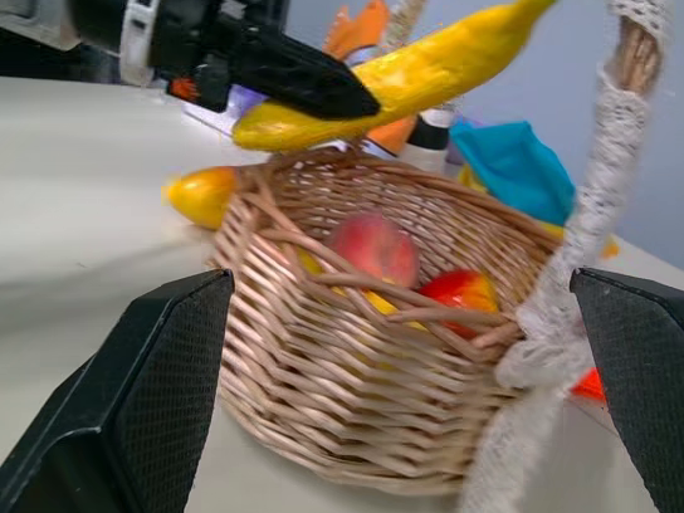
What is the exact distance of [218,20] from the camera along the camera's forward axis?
0.217 m

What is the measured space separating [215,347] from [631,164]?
0.153 metres

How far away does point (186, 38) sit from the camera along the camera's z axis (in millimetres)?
213

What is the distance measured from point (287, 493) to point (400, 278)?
144 mm

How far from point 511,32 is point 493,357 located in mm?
145

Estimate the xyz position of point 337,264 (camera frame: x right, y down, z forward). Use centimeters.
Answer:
(-0.1, 0.3, 19.0)

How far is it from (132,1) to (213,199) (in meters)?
0.184

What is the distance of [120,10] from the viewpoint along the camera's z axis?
0.679 feet

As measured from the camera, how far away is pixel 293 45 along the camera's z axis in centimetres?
22.1

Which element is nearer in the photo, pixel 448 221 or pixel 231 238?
pixel 231 238

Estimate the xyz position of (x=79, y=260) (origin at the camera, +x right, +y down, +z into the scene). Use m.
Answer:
(-0.172, 0.003, 0.332)

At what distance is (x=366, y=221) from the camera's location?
1.058 ft

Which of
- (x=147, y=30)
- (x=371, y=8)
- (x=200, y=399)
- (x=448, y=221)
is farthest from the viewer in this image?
(x=371, y=8)

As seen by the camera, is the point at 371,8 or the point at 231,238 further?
the point at 371,8

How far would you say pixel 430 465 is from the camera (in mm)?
215

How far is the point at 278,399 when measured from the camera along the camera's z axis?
21.7cm

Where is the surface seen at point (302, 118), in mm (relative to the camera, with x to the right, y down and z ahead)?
(-19, -65, 240)

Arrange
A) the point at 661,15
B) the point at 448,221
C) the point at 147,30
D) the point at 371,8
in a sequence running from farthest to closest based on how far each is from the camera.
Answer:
the point at 371,8
the point at 448,221
the point at 147,30
the point at 661,15

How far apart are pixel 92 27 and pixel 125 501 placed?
8.32 inches

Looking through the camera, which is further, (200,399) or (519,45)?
(519,45)

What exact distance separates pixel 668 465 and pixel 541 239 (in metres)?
0.241

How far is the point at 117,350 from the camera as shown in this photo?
6.6 cm

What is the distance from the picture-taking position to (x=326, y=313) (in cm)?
19.5
